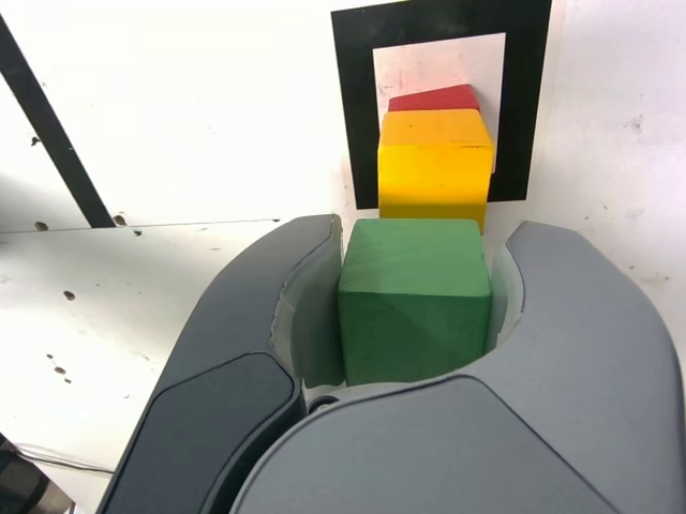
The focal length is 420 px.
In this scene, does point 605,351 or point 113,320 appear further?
point 113,320

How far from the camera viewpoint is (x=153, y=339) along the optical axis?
1.172 ft

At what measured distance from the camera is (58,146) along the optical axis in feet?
0.84

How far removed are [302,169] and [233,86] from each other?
0.189 feet

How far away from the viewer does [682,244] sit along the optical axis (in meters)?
0.24

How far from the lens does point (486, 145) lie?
13.9 cm

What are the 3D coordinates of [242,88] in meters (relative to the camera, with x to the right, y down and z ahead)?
(-0.051, -0.089, 0.220)

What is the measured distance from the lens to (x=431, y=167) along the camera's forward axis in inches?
5.67

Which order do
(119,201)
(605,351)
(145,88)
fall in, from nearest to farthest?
(605,351) < (145,88) < (119,201)

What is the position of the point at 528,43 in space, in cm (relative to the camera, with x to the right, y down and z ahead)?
(8.7, -9.8, 19.0)

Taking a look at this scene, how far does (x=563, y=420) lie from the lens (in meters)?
0.06

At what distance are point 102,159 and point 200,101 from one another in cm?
8.1

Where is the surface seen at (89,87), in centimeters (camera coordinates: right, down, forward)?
(-13.9, -9.5, 23.0)

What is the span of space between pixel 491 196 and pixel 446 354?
154mm

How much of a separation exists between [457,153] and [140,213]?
22.1cm

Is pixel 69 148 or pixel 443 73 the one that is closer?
pixel 443 73

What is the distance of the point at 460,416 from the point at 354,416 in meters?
0.01

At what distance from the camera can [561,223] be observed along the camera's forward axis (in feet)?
0.79

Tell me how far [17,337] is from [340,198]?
1.130ft

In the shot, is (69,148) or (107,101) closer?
(107,101)

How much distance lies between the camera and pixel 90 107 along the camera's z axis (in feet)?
0.78

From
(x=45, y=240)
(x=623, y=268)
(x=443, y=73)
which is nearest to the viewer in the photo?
(x=443, y=73)

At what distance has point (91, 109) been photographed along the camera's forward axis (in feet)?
0.78
